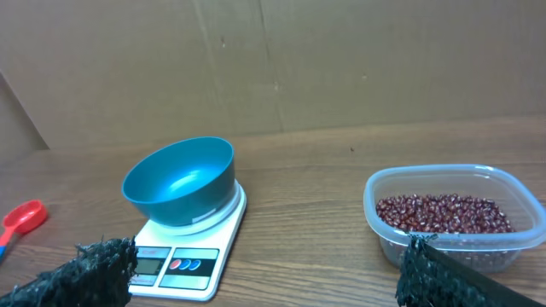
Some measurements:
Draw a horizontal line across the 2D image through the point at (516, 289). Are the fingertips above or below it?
In the 2D image, the fingertips are above the point at (516, 289).
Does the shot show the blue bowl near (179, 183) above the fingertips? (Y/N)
Y.
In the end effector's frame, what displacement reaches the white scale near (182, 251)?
Shift 11.9cm to the left, 20.4cm down and 20.9cm forward.
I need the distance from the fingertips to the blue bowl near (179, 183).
About 41.2cm straight-line.
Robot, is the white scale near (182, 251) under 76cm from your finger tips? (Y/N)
Y
